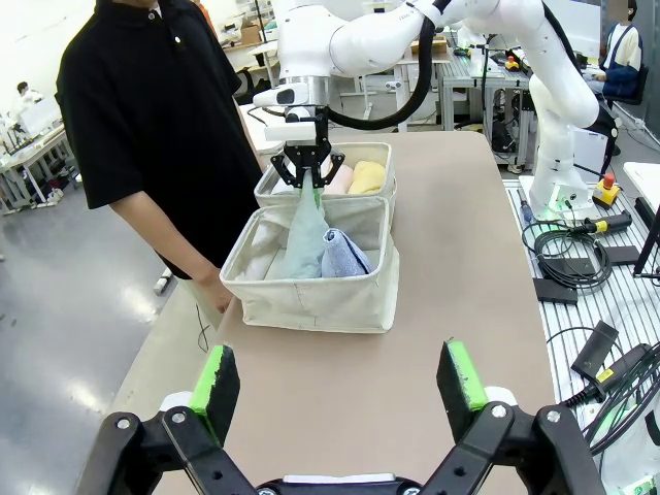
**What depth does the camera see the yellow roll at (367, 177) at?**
848 mm

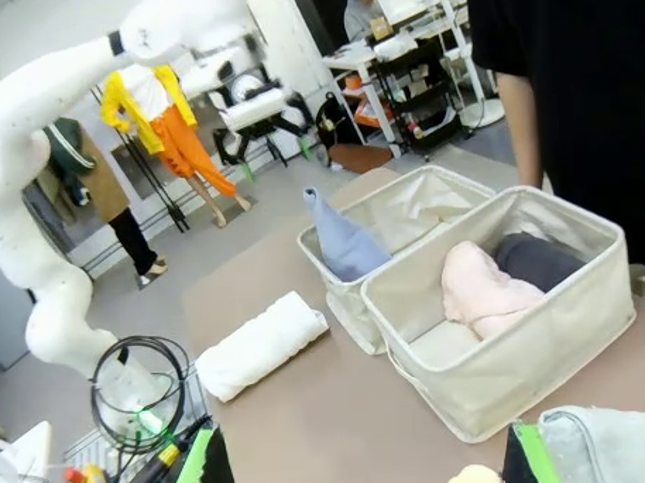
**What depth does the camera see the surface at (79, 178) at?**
3386 mm

